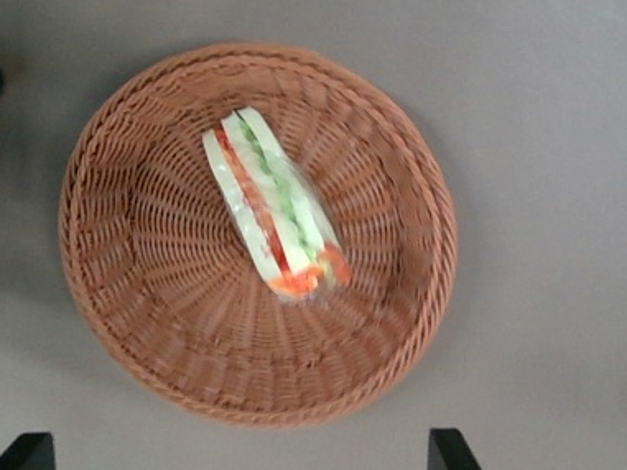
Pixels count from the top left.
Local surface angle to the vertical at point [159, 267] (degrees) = 86
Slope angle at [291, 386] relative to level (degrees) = 51
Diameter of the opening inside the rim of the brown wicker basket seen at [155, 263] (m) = 0.28
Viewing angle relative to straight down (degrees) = 18
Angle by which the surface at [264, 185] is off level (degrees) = 54
